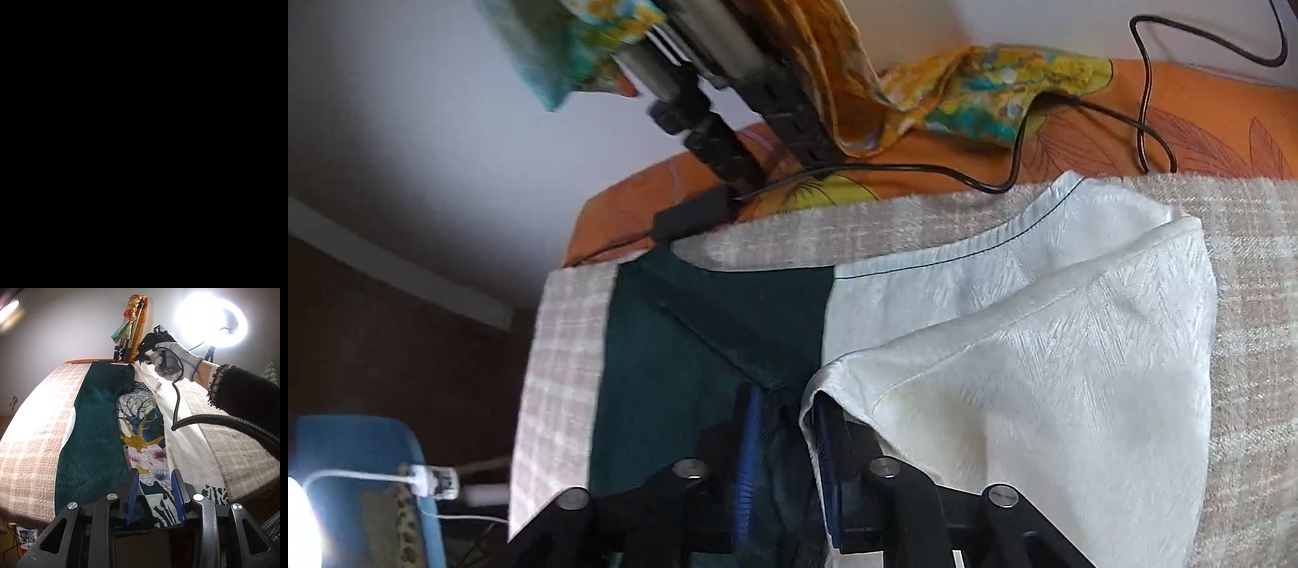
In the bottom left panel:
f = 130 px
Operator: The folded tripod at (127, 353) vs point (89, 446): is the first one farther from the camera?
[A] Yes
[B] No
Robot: A
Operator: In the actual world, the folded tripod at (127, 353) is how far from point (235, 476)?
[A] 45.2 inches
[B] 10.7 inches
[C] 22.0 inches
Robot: C
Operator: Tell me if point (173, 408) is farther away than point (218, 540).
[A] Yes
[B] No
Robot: A
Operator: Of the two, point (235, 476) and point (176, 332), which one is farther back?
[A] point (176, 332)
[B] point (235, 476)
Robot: A
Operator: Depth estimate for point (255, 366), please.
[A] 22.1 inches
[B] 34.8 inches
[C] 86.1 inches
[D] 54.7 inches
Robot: A
